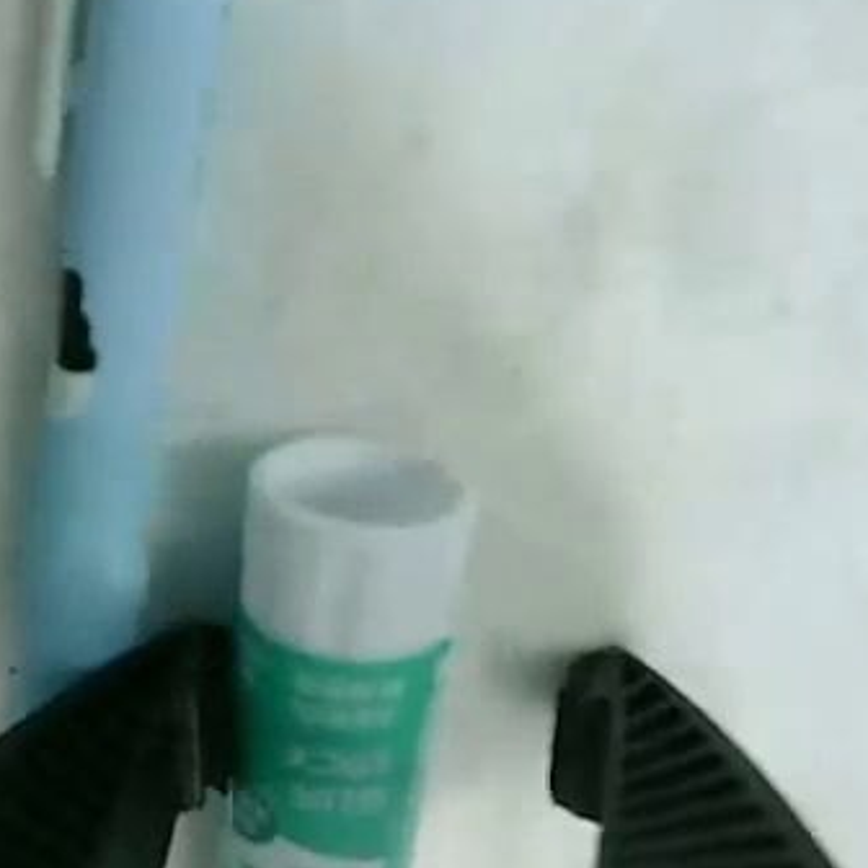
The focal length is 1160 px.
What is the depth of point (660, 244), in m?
0.120
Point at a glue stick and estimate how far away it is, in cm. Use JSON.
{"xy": [357, 525], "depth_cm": 11.6}
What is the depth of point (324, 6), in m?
0.112
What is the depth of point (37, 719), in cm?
11.5
